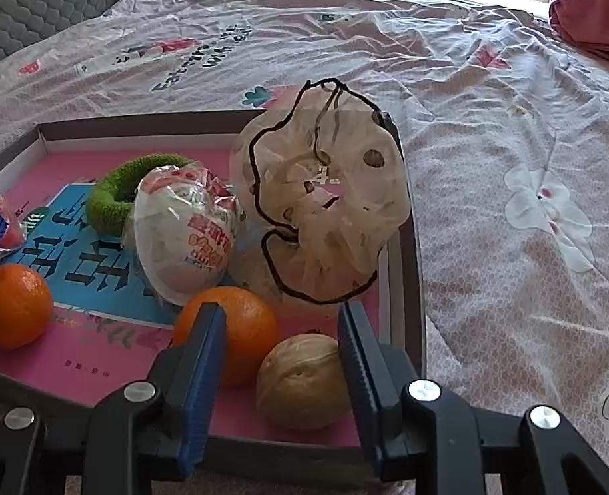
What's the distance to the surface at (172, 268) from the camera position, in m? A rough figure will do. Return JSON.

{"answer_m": 0.15}

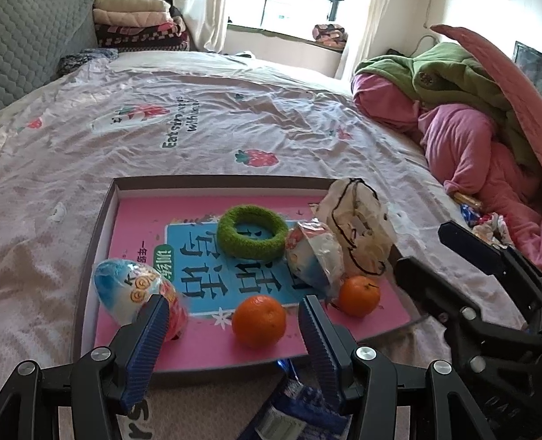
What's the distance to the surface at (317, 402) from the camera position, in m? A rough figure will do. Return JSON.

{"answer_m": 0.14}

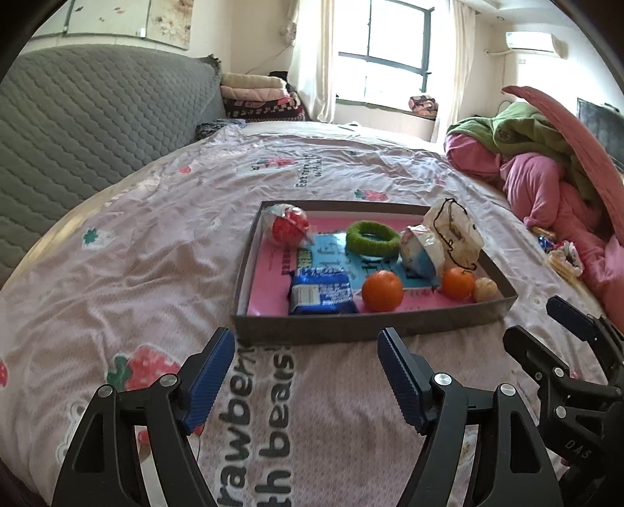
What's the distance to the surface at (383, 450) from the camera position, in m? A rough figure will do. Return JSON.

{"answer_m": 0.12}

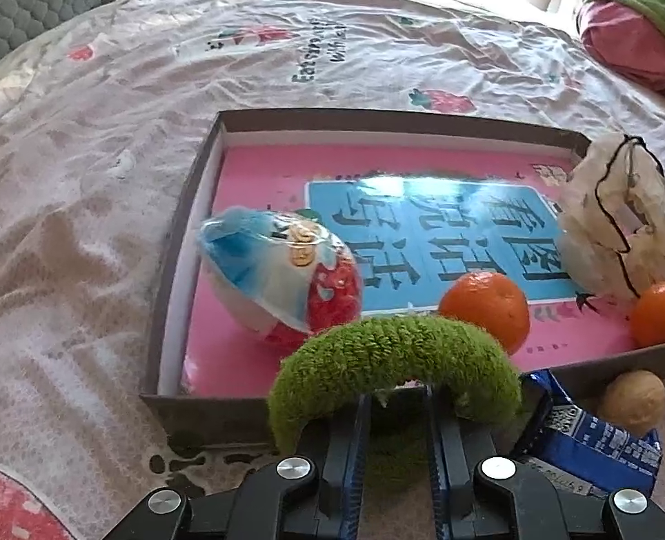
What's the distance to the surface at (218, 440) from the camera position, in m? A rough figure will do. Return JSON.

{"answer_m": 0.14}

